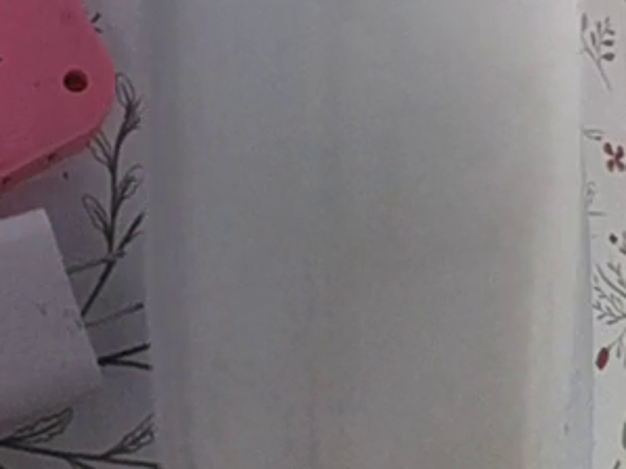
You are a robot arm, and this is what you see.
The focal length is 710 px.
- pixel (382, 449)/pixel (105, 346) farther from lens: Pixel (105, 346).
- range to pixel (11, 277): 139 mm.
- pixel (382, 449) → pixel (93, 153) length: 146 mm.
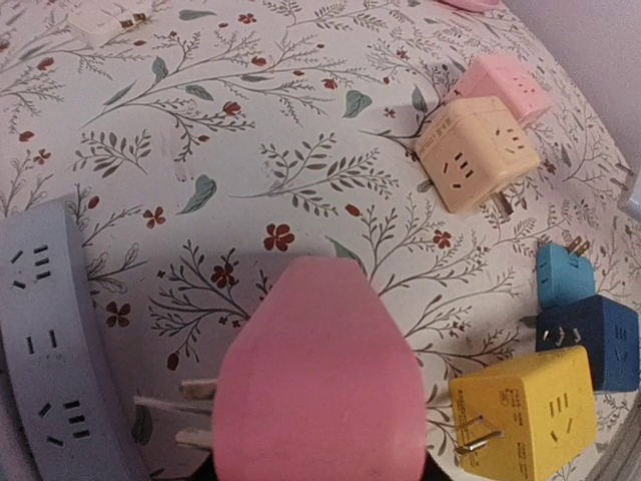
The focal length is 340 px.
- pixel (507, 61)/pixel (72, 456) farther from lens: Pixel (507, 61).
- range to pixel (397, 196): 213 mm.
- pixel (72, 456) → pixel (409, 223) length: 216 mm.
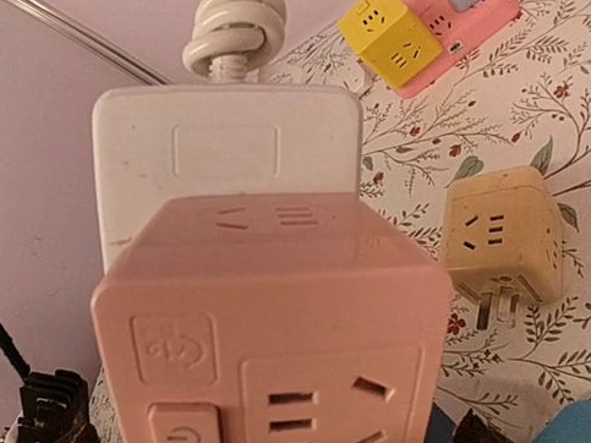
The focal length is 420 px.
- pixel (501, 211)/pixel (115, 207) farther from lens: Pixel (501, 211).
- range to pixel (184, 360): 62 mm.
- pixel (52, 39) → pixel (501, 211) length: 944 mm.
